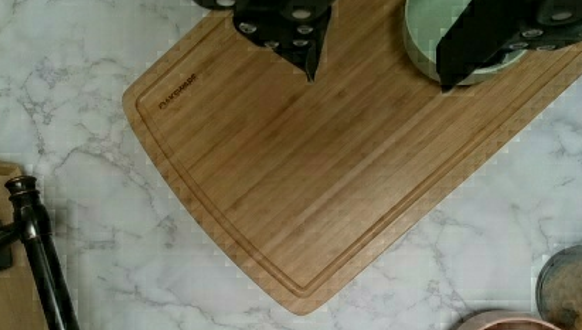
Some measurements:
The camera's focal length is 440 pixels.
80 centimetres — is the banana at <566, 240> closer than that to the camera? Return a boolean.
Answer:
no banana in view
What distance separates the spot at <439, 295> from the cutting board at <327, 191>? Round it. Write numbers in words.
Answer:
fourteen centimetres
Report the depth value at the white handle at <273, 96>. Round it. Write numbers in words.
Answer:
not visible
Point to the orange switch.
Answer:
can't see any orange switch
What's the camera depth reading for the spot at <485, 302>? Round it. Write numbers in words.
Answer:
forty-one centimetres
